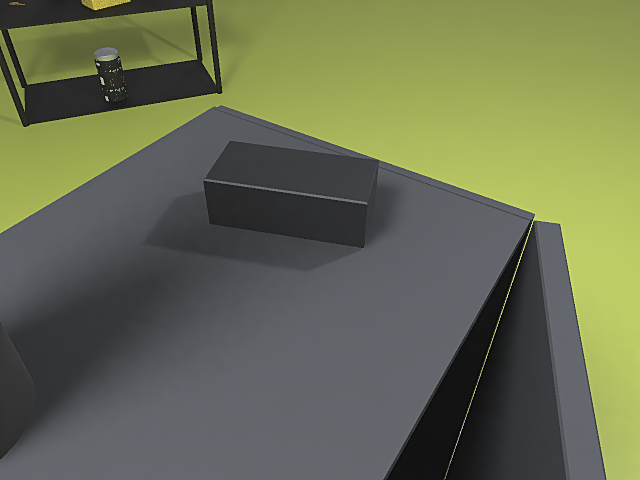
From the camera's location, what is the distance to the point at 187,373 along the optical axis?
0.226m

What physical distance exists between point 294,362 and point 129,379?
2.63 inches

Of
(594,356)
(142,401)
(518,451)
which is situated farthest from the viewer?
(594,356)

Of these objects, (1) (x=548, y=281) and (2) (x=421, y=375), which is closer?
(2) (x=421, y=375)

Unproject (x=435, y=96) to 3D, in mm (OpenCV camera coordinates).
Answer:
(334, -415, 1601)

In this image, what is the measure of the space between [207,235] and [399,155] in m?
1.119

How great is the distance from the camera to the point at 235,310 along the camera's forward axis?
252mm

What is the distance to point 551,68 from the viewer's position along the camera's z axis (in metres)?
1.757

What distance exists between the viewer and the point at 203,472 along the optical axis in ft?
0.640

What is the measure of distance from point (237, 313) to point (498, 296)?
0.583ft

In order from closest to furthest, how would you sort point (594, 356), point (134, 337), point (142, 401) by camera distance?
point (142, 401) < point (134, 337) < point (594, 356)

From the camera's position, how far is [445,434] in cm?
46.2

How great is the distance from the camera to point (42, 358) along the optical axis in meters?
0.231

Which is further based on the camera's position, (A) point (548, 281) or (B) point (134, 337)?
(A) point (548, 281)

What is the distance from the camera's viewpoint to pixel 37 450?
20.0 centimetres

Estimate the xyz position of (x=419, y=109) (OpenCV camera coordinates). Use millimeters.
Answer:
(277, -363, 1541)

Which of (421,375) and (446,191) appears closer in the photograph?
(421,375)

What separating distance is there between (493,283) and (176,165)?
0.198m

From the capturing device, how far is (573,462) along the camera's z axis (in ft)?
0.655

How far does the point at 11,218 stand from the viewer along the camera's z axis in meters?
1.159

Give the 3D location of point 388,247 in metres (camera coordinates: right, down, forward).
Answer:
(0.035, 0.004, 0.286)

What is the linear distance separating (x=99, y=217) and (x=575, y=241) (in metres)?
1.044

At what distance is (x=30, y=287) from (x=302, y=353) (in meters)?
0.134
